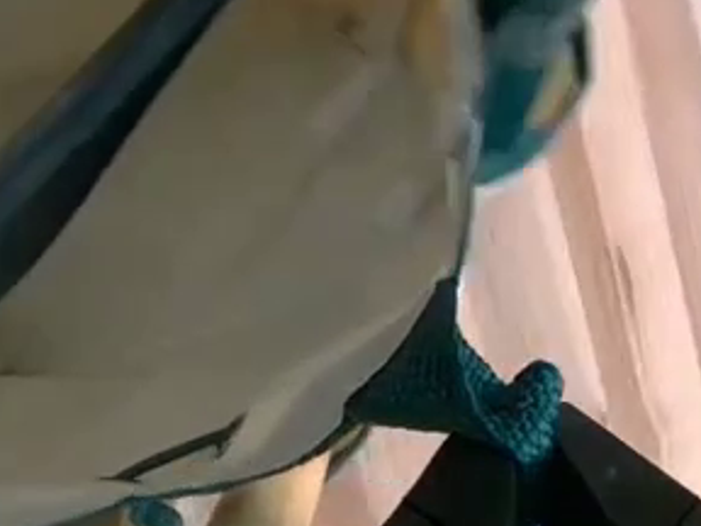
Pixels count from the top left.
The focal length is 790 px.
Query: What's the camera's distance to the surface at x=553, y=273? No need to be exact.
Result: It's about 12 inches away.
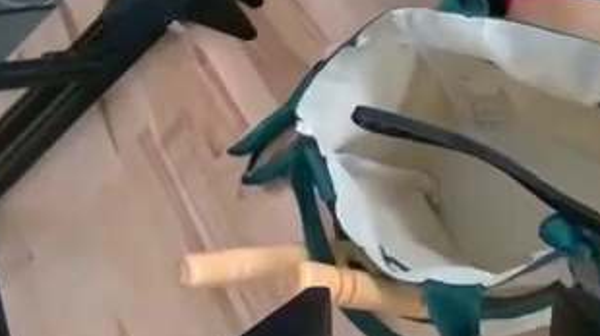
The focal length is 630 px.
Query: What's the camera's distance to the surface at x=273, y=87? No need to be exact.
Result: It's about 22 inches away.
